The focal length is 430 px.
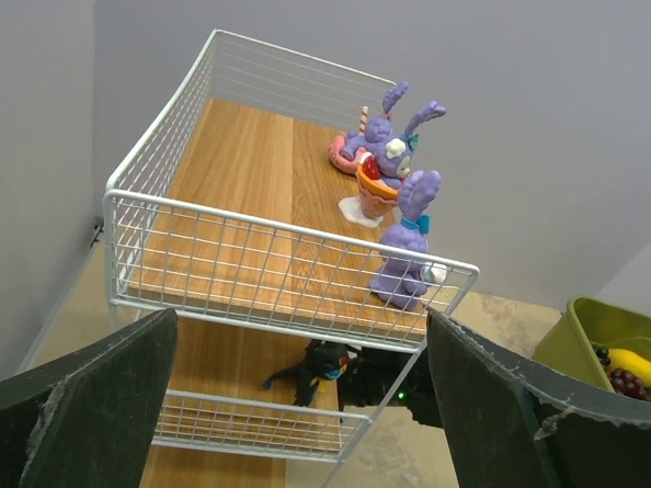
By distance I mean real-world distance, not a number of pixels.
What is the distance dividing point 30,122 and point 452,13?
606 mm

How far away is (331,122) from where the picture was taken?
2.490 ft

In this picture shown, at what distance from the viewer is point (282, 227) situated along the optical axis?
0.703 ft

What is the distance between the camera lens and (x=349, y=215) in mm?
356

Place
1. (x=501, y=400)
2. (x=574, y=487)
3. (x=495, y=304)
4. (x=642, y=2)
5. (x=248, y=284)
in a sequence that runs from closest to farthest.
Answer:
1. (x=574, y=487)
2. (x=501, y=400)
3. (x=248, y=284)
4. (x=642, y=2)
5. (x=495, y=304)

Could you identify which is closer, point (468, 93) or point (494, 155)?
point (468, 93)

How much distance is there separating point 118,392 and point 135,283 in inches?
5.89

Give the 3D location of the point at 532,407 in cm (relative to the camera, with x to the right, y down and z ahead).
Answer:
(3.7, 2.9, 7.6)

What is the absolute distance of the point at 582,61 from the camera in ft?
2.327

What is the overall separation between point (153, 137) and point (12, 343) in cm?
51.4

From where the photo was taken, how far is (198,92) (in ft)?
1.261

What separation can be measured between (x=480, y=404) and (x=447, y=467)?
0.678 metres

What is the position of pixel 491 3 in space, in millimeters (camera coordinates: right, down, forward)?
(252, -364, 647)

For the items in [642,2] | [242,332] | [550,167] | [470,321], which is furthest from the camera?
[470,321]

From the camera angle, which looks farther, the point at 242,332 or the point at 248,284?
the point at 242,332

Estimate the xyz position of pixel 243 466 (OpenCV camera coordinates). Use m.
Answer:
(-0.110, 0.299, 0.565)

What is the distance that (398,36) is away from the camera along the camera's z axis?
0.671 metres

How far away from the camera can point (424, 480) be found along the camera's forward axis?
64.5cm

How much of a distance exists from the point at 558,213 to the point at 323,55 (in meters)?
0.601

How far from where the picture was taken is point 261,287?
24.7cm

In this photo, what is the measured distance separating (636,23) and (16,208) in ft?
3.085

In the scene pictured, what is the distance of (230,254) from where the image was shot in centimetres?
27.9

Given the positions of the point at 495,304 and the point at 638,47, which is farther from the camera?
the point at 495,304
